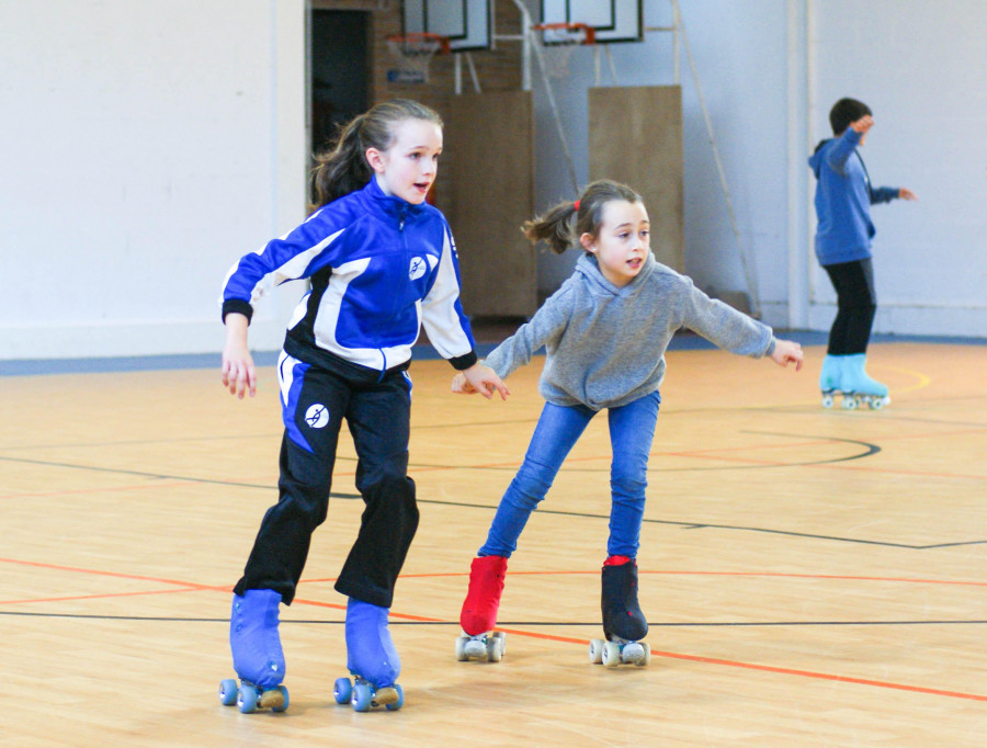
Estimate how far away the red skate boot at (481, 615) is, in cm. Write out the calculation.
Edge pixels: (482, 556), (479, 661)
Real size ~ 20.8 cm
Apparent size = sqrt((482 - 479)**2 + (661 - 556)**2) = 105 px
Focal length ~ 2950 px
Distance from the camera = focal length * real size / apparent size = 2950 * 20.8 / 105 = 584.4 cm
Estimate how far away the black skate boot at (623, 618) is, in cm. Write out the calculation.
Edge pixels: (615, 555), (615, 667)
Real size ~ 21.8 cm
Apparent size = 667 - 555 = 112 px
Distance from the camera = focal length * real size / apparent size = 2950 * 21.8 / 112 = 574.2 cm
